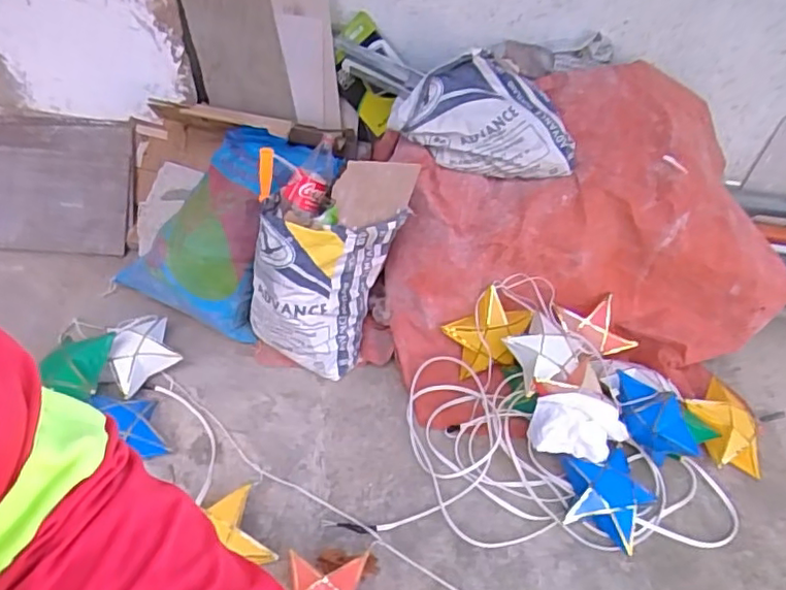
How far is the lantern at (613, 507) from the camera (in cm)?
148.7
